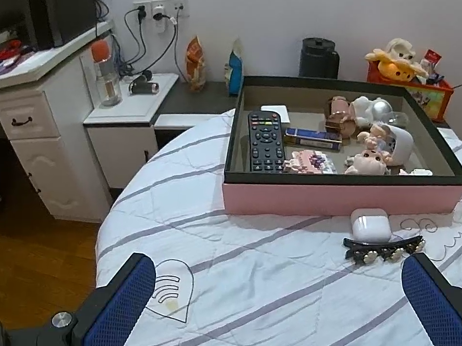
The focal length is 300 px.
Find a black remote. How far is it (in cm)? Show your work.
Location: (266, 142)
Edges: (249, 142), (282, 141)
Size in pixels = √((282 − 249)² + (142 − 141)²) = 33 px
Physical size ≈ 4.2 cm
Distance = focal length × physical size ÷ size in pixels = 300 × 4.2 ÷ 33 = 38.2 cm
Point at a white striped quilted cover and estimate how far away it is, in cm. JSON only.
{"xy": [283, 316], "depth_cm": 23.5}
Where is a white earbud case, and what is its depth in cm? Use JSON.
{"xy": [369, 225], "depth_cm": 29.6}
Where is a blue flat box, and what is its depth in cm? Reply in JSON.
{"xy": [312, 138], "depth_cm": 40.4}
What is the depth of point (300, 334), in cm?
22.2
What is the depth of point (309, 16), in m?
1.091
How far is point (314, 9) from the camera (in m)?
1.073
